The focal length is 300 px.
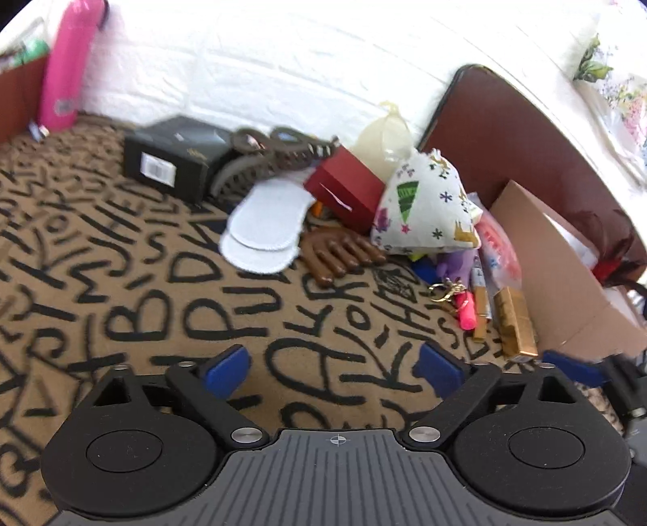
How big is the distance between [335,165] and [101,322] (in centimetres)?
25.2

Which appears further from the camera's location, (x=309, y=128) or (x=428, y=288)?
(x=309, y=128)

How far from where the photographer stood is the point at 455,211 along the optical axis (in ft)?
0.838

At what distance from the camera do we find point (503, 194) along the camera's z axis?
42.0 cm

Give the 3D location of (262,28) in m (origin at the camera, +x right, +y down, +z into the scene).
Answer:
(-0.091, -0.306, 0.275)

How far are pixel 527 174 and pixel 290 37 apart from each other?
408 mm

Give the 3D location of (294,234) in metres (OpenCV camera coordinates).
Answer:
(-0.034, -0.034, 0.252)

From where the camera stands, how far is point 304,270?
24.3 centimetres

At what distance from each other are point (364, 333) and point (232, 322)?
96 mm

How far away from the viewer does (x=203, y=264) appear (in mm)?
203

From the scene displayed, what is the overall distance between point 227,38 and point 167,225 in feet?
0.875

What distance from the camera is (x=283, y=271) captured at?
0.230m

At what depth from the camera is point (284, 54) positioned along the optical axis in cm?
30.3

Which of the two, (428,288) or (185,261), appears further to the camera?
(428,288)

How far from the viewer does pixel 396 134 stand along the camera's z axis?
0.327 meters

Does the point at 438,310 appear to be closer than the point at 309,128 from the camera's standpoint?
Yes

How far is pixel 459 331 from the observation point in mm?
273
